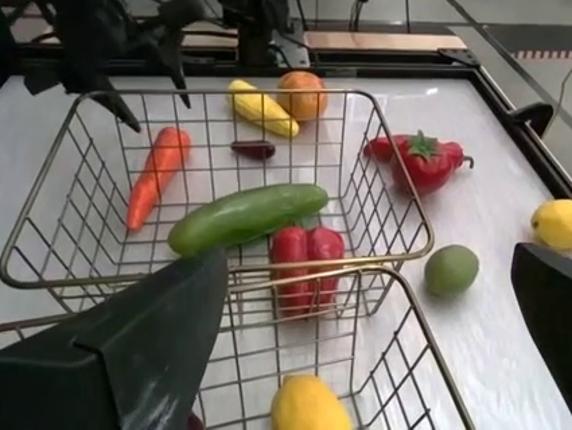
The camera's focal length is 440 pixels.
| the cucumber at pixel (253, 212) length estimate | 15.8 cm |
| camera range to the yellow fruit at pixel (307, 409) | 28.1 cm |
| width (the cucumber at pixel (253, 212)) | 4.7 cm |
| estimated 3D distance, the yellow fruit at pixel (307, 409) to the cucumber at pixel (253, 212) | 19.2 cm |
